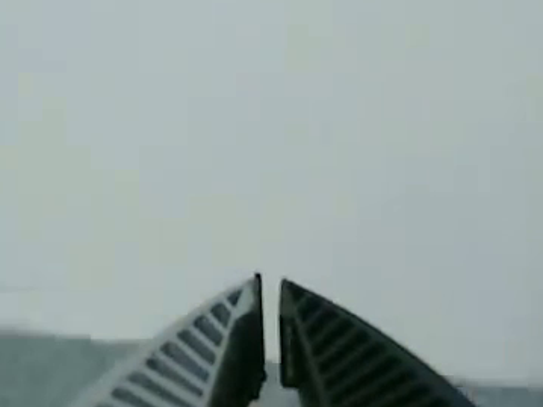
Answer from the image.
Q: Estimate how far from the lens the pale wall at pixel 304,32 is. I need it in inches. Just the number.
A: 17.8
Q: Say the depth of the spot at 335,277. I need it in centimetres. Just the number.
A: 51.5
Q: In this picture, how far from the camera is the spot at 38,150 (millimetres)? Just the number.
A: 491
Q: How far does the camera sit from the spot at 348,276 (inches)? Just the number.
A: 20.3
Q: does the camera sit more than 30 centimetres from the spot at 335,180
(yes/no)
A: Yes.
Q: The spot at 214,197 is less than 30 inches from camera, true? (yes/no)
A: Yes.
